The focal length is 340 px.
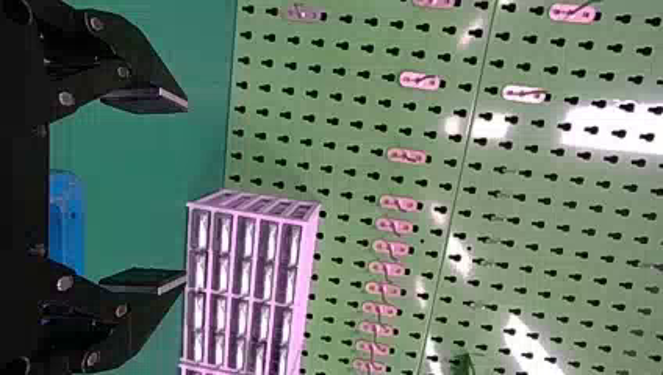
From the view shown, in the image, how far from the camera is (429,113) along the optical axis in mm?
671

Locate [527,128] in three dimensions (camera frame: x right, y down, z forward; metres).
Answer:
(0.385, -0.119, 0.655)

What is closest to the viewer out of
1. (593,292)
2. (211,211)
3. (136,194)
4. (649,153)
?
(136,194)

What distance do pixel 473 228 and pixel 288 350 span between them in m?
0.442

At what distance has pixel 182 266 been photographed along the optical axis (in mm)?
622

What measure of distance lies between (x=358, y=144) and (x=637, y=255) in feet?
1.985

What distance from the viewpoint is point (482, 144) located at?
0.685 m

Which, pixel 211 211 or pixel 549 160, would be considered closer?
pixel 211 211

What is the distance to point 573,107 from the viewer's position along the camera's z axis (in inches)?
25.06

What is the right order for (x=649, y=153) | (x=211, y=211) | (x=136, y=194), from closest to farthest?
1. (x=136, y=194)
2. (x=211, y=211)
3. (x=649, y=153)

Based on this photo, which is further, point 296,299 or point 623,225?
point 623,225

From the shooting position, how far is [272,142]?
0.720 m

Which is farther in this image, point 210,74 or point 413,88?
point 413,88

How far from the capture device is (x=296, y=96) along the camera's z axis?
696 mm

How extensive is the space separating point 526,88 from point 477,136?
0.409 ft

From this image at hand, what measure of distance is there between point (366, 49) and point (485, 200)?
39.3 centimetres

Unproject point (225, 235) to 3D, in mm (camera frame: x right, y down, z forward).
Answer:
(-185, 80, 595)

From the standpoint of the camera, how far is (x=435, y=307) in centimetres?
74.4

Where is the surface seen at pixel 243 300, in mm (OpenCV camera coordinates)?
(-163, 207, 629)

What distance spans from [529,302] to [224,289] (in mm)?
633

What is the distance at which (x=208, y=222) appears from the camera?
600 mm

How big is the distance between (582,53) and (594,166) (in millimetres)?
215

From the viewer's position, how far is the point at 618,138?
638mm
